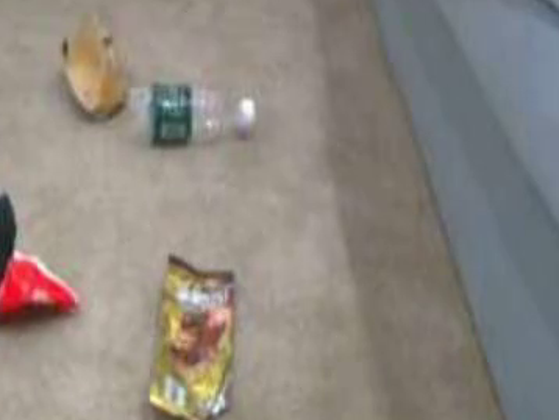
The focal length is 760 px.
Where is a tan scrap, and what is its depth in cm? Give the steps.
Position in the image: (96, 72)
Opposite edges: (74, 33), (115, 114)
Size in pixels = √((115 - 74)² + (114 - 33)²) = 91 px
True size ≈ 14.5 cm
Depth = focal length × true size / size in pixels = 760 × 14.5 / 91 = 121.1 cm
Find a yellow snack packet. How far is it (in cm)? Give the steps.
Position in the image: (197, 341)
Opposite edges: (156, 338), (235, 349)
Size in pixels = √((235 - 156)² + (349 - 338)²) = 80 px
True size ≈ 7.9 cm
Depth = focal length × true size / size in pixels = 760 × 7.9 / 80 = 75.0 cm
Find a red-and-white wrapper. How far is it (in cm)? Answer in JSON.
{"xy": [27, 286], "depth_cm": 75.7}
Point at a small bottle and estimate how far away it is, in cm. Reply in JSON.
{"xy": [188, 113], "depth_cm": 106.9}
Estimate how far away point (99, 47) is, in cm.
117.1
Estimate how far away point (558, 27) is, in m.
0.586
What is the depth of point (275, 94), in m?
1.249
